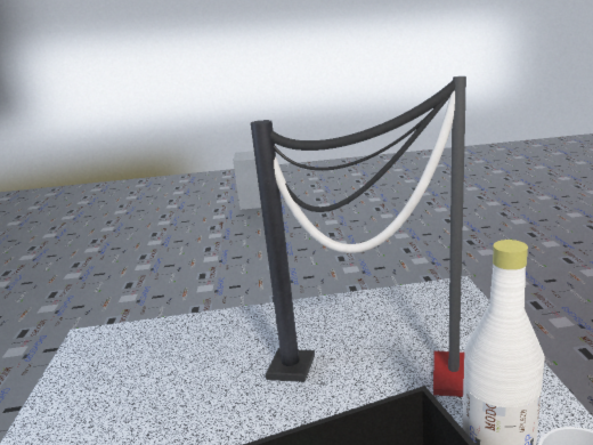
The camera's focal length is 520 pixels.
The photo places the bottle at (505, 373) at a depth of 45.8 centimeters.
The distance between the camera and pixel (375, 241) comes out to 70.1 centimeters.
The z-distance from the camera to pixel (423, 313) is 93.2 centimeters.
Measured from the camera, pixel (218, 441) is 69.0 centimeters away.
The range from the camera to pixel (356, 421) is 53.8 centimeters.
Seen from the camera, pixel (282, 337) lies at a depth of 78.7 centimeters.
